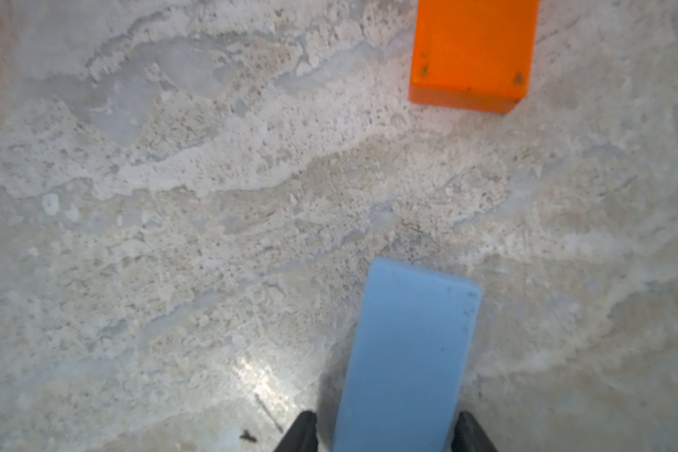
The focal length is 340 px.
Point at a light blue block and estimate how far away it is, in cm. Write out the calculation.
Location: (418, 312)
Opposite edges: (346, 379), (456, 404)
Size in pixels = sqrt((456 - 346)^2 + (404 - 379)^2) = 113 px
Real size: about 2.8 cm
Distance = focal length * real size / size in pixels = 340 * 2.8 / 113 = 8.4 cm
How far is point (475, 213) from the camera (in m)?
0.097
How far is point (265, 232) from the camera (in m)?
0.100
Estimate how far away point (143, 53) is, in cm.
10.0
